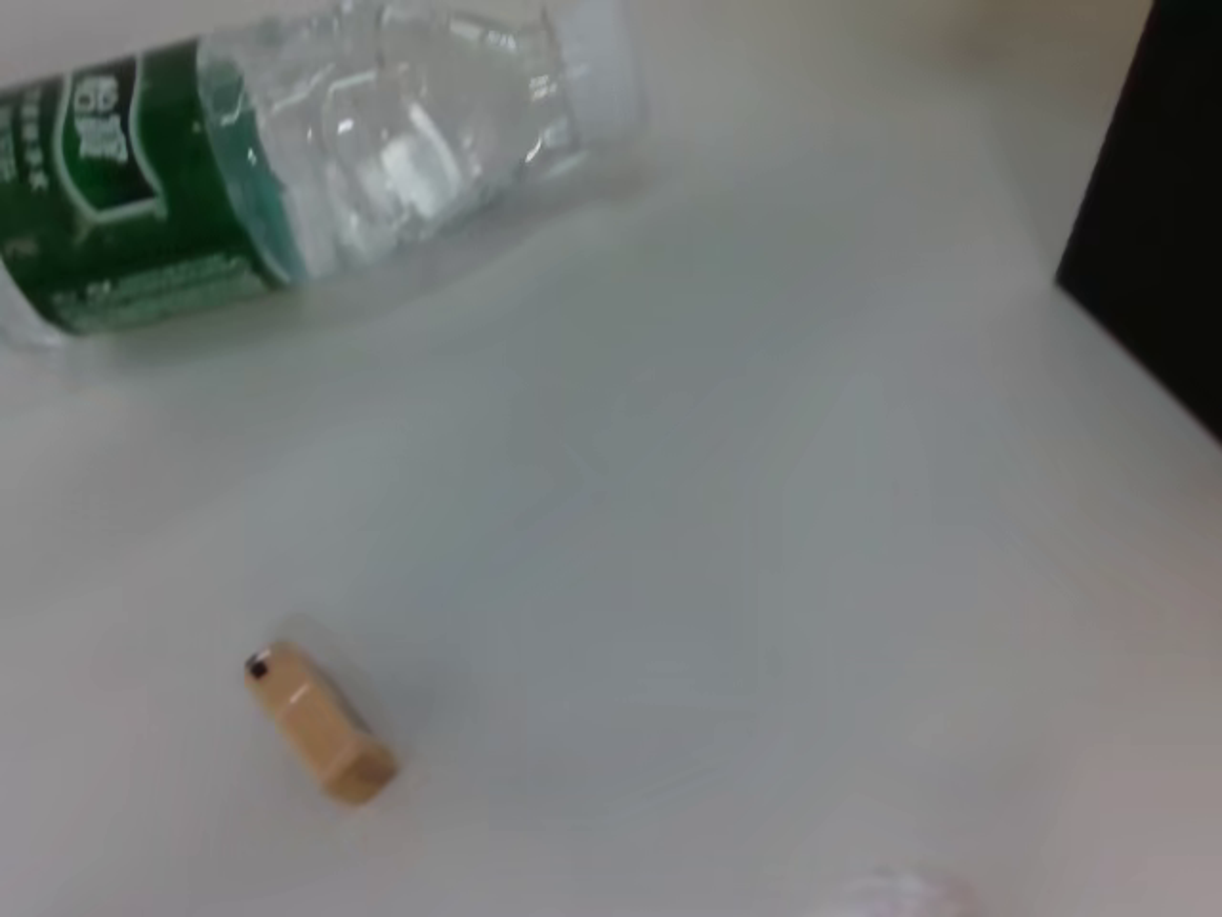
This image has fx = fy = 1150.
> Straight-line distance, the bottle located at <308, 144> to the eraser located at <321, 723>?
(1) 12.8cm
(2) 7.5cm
1
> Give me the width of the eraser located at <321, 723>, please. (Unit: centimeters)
1.4cm
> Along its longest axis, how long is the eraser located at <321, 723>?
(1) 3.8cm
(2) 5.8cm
1
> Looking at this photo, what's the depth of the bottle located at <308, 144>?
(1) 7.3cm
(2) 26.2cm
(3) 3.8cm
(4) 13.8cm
2
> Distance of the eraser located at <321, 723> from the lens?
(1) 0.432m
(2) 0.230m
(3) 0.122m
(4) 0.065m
2
